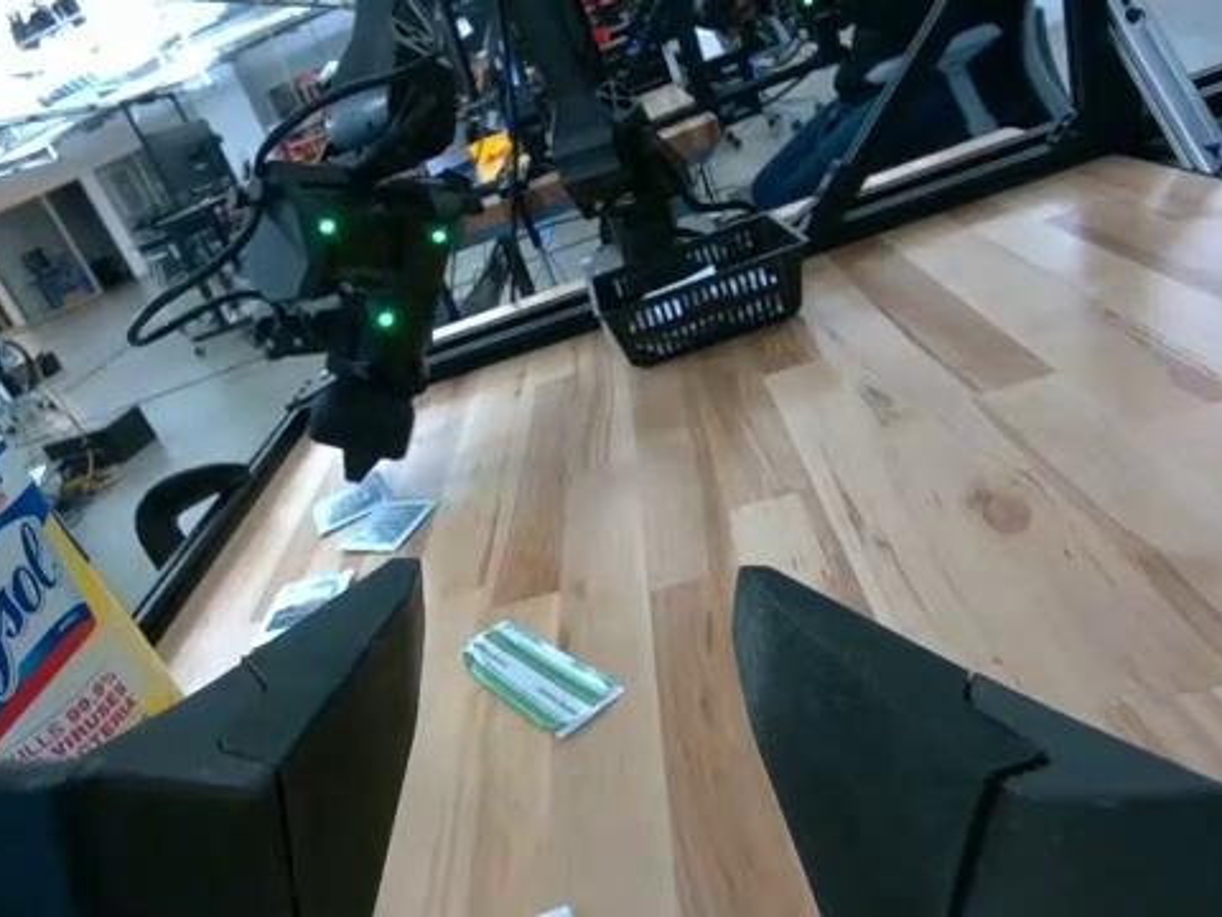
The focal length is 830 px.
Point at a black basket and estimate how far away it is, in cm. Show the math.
Position in the image: (670, 322)
Edges: (610, 327), (801, 256)
Apparent span = sqrt((801 - 610)^2 + (327 - 256)^2) = 204 px
Real span ≈ 15.3 cm
Distance = focal length * real span / apparent span = 830 * 15.3 / 204 = 62.2 cm
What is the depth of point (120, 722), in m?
0.376
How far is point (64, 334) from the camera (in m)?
4.704
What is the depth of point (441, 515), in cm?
54.5
